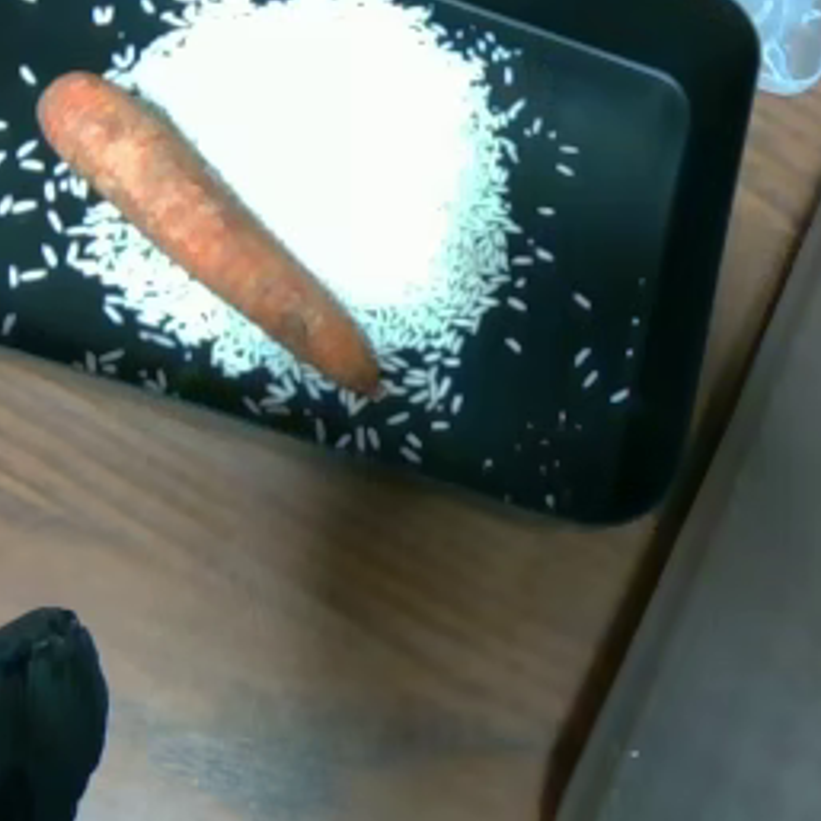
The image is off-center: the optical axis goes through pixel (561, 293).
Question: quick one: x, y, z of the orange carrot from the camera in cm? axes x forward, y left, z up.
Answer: (29.3, 12.7, 4.4)

